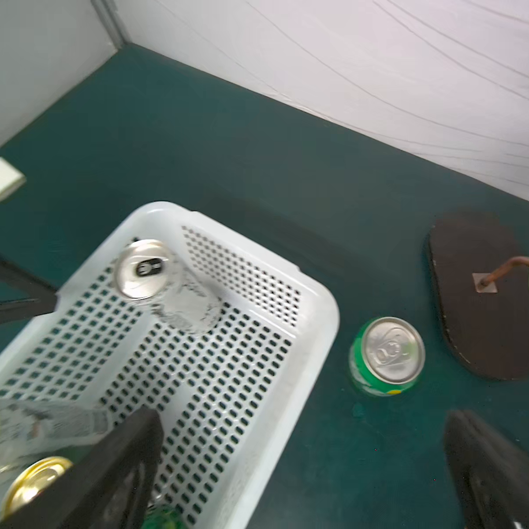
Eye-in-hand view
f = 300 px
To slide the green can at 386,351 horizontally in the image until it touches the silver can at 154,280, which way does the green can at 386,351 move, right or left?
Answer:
left
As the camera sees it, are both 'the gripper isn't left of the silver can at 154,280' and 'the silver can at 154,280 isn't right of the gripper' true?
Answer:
yes
